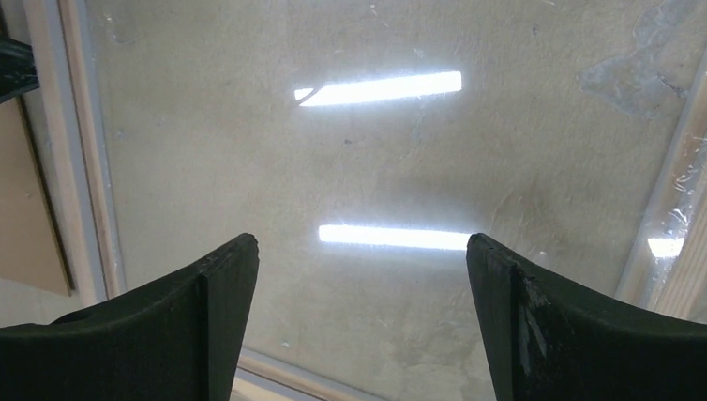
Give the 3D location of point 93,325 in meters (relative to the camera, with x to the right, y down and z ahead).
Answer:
(-0.043, 0.021, 0.068)

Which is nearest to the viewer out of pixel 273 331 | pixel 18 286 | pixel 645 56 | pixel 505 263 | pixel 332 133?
pixel 505 263

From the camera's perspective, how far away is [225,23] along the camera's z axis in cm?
20.3

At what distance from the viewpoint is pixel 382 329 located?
0.743 feet

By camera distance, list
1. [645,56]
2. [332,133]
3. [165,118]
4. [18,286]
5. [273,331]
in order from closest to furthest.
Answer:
[645,56] → [332,133] → [165,118] → [273,331] → [18,286]

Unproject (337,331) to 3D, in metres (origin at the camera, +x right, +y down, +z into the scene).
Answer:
(-0.009, 0.077, 0.239)

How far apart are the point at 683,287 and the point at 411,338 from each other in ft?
0.415

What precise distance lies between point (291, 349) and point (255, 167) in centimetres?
11.8

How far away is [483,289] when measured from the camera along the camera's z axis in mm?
129

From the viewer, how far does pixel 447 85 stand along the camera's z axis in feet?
0.567

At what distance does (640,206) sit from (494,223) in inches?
2.27

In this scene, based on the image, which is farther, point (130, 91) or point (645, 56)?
point (130, 91)

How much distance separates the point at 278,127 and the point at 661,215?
0.576 feet

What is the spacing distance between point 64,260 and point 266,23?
26.0 cm

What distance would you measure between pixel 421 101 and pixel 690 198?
0.112 m

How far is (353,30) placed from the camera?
181 millimetres

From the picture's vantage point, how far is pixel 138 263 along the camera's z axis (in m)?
0.288

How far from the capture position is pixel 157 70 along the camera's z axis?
228 mm

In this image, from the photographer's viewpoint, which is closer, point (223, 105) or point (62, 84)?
point (223, 105)

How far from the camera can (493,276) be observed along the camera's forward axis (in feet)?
0.388

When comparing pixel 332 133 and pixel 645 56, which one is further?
pixel 332 133

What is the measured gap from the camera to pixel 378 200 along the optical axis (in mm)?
203

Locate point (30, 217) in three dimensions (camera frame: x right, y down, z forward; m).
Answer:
(-0.244, 0.013, 0.313)
